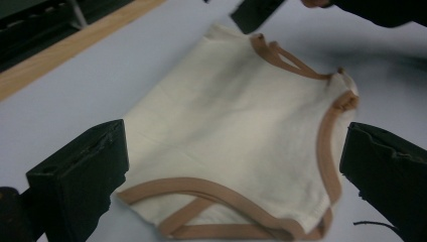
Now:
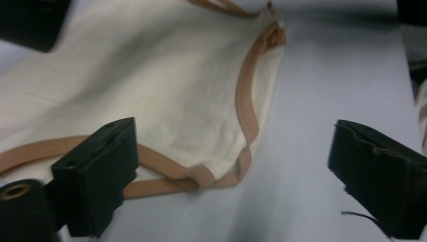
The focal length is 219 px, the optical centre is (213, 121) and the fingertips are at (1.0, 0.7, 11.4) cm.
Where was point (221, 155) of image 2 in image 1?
[307, 211]
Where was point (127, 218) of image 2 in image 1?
out of view
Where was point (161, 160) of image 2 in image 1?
[253, 208]
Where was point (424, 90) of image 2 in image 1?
out of view
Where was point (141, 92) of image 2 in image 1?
[231, 143]
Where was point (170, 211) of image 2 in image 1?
out of view
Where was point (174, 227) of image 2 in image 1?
out of view
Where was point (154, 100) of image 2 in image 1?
[243, 151]
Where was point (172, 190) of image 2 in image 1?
[263, 236]
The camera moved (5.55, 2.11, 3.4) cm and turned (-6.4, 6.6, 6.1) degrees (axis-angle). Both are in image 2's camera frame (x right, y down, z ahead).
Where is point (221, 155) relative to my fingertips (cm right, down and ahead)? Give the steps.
In image 1: (307, 211)
Lens distortion: small
Without the rotation = (307, 211) rotated by (6.4, -6.6, -6.1) degrees = (283, 172)
Shift in x = 283 − 221 = 62 px
Pixels from centre = 283 − 213 = 70 px
Depth = (focal length × move right − pixels from centre × move ahead) ÷ shift = (219 × 5.55 − 70 × 3.4) ÷ 62 = (1215.45 − 238) ÷ 62 = 977.45 ÷ 62 = 15.8 cm
Right of the camera = (x − centre x) × depth ÷ focal length = (221 − 213) × 15.8 ÷ 219 = 0.6 cm
Down from the camera = (y − centre y) × depth ÷ focal length = (155 − 121) × 15.8 ÷ 219 = 2.5 cm
From the fingertips = (right, down, depth) − fingertips = (0.6, 2.5, 15.8) − (1.0, 0.7, 11.4) = (-0.4, 1.8, 4.4) cm
Between the fingers? no
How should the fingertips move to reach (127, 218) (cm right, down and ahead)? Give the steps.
In image 1: out of view, so can't triangulate
Depth ≈ 13.4 cm
Right of the camera = (x − centre x) × depth ÷ focal length = (127 − 213) × 13.4 ÷ 219 = -5.3 cm
Down from the camera = (y − centre y) × depth ÷ focal length = (218 − 121) × 13.4 ÷ 219 = 5.9 cm
From the fingertips = (right, down, depth) − fingertips = (-5.3, 5.9, 13.4) − (1.0, 0.7, 11.4) = (-6.3, 5.2, 2.0) cm
Between the fingers? no
